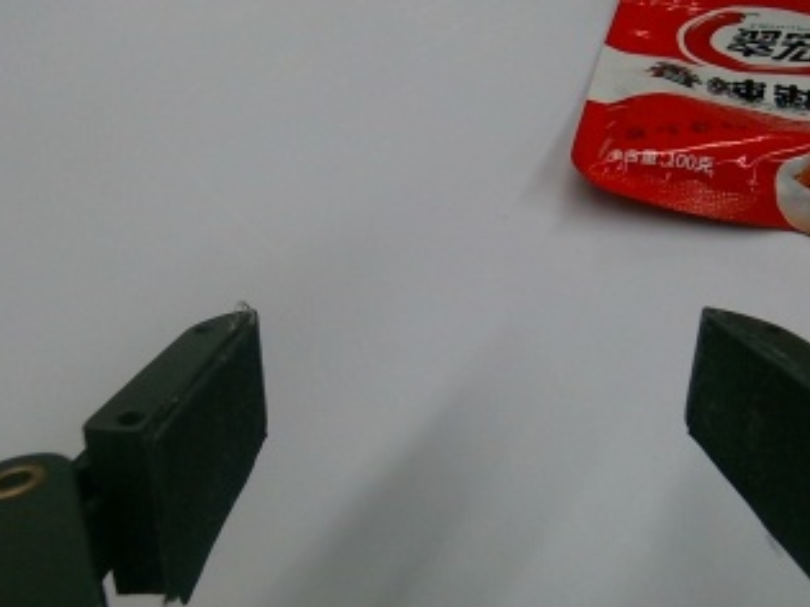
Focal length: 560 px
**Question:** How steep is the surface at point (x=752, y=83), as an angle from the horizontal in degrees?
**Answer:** 8

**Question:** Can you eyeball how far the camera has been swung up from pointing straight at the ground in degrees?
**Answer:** 37

